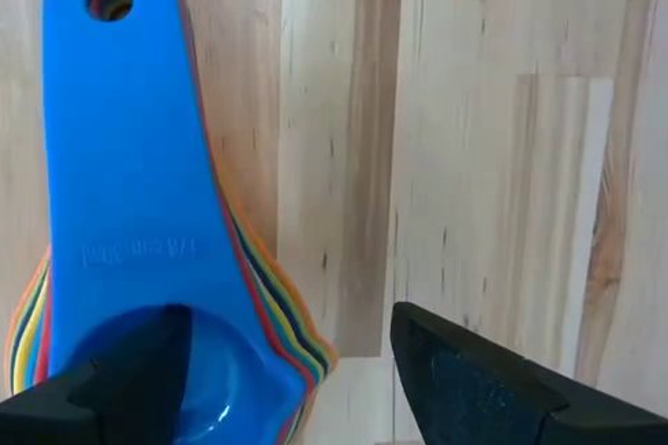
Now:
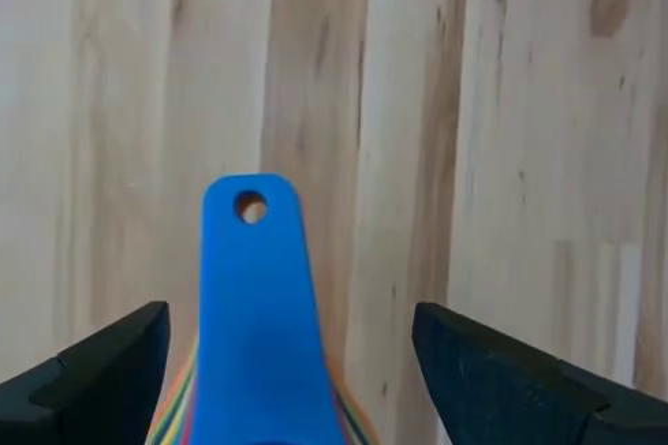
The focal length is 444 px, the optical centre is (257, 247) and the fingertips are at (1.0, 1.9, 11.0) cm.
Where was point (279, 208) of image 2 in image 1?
[150, 0]
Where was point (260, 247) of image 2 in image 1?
[127, 50]
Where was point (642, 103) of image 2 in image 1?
out of view
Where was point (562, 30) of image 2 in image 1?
out of view
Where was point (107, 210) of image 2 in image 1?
out of view
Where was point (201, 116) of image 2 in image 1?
out of view
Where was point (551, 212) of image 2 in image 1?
[513, 39]
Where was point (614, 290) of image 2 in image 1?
[580, 131]
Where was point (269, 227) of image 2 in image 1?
[138, 22]
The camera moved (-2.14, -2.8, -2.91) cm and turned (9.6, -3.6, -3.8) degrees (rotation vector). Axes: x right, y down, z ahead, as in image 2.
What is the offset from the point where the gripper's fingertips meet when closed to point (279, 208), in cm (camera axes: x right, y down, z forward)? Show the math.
Match in image 1: (150, 0)
Lens distortion: small
Without the rotation = (150, 0) rotated by (-9.6, 3.6, 3.8) degrees = (199, 87)
Parallax in y = 87 − 208 = -121 px
Pixels from centre = 87 − 247 = -160 px
Depth = (focal length × move down − pixels from centre × move ahead) / parallax = (444 × (-2.8) − (-160) × (-2.91)) / (-121) = (-1243.2 − 465.6) / (-121) = -1708.8 / (-121) = 14.1 cm
Right of the camera = (x − centre x) × depth / focal length = (279 − 257) × 14.1 / 444 = 0.7 cm
Down from the camera = (y − centre y) × depth / focal length = (208 − 247) × 14.1 / 444 = -1.2 cm
From the fingertips = (right, down, depth) − fingertips = (0.7, -1.2, 14.1) − (1.0, 1.9, 11.0) = (-0.3, -3.1, 3.1) cm
Between the fingers? no
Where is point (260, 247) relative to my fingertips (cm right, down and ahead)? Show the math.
Match in image 1: (127, 50)
Lens distortion: small
Without the rotation = (127, 50) rotated by (-9.6, 3.6, 3.8) degrees = (173, 129)
Parallax in y = 129 − 247 = -118 px
Pixels from centre = 129 − 247 = -118 px
Depth = (focal length × move down − pixels from centre × move ahead) / parallax = (444 × (-2.8) − (-118) × (-2.91)) / (-118) = (-1243.2 − 343.38) / (-118) = -1586.58 / (-118) = 13.4 cm
Right of the camera = (x − centre x) × depth / focal length = (260 − 257) × 13.4 / 444 = 0.1 cm
Down from the camera = (y − centre y) × depth / focal length = (247 − 247) × 13.4 / 444 = 0.0 cm
From the fingertips = (right, down, depth) − fingertips = (0.1, 0.0, 13.4) − (1.0, 1.9, 11.0) = (-0.9, -1.9, 2.4) cm
Between the fingers? no
